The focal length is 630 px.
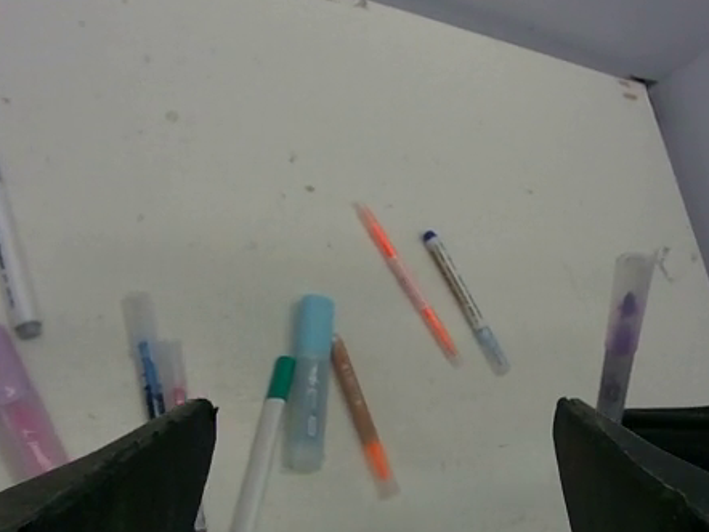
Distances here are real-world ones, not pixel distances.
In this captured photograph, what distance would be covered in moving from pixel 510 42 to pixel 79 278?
1.778 feet

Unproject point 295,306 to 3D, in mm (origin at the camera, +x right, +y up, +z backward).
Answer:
(-40, -29, -448)

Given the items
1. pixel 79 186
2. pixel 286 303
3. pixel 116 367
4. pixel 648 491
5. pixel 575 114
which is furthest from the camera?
pixel 575 114

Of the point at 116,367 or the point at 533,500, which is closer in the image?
the point at 116,367

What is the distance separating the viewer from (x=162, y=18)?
1.596ft

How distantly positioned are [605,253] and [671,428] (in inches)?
17.79

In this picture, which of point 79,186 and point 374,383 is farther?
point 374,383

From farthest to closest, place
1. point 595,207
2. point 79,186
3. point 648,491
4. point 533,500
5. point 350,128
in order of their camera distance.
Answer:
point 595,207, point 350,128, point 533,500, point 79,186, point 648,491

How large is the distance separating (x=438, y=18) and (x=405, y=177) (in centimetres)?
22.0

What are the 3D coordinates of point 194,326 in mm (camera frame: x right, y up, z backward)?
(-100, -39, -409)

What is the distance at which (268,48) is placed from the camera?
525mm

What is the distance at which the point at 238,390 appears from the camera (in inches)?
15.97

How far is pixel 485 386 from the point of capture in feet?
1.647

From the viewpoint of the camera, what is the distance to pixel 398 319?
486 mm

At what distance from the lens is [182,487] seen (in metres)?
0.131

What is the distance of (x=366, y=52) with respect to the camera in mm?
580

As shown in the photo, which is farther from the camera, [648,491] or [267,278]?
[267,278]

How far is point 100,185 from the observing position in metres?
0.416

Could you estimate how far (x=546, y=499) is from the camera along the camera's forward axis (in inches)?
19.26

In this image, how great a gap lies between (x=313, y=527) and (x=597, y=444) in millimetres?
322

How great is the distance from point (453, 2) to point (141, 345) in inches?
18.94

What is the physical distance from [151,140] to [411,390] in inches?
9.98

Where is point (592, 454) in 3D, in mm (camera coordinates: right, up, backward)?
(45, -36, -113)
